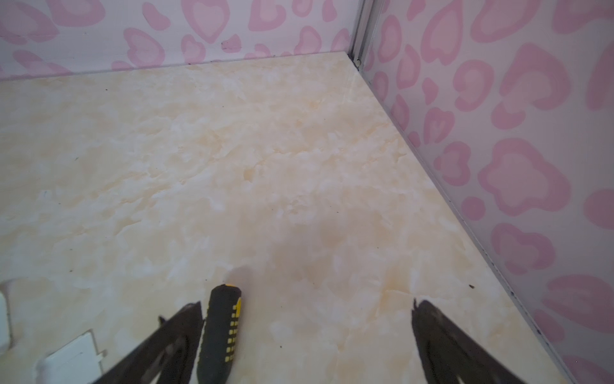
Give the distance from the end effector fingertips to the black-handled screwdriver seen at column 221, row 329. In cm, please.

12.2 cm

